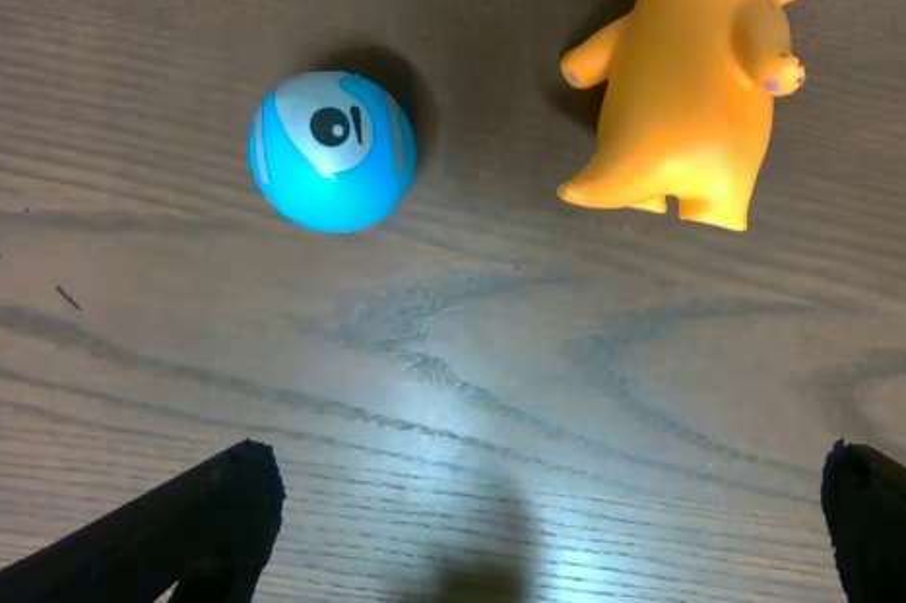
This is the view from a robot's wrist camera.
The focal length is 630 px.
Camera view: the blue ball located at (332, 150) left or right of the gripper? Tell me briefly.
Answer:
My answer: left.
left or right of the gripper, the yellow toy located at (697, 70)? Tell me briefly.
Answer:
The yellow toy located at (697, 70)? right.
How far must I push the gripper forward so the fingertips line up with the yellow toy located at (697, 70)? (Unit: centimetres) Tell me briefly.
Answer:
Approximately 14.4 cm.
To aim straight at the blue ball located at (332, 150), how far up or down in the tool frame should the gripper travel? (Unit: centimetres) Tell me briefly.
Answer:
The blue ball located at (332, 150) is 1.2 cm up.
